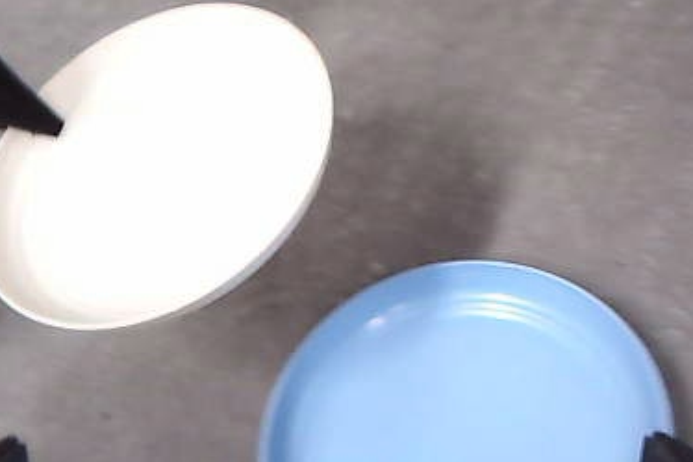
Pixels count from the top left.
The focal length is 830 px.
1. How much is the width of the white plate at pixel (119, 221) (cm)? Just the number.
19.3
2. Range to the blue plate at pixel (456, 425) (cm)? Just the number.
43.2
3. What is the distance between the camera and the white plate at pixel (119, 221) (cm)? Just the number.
43.5
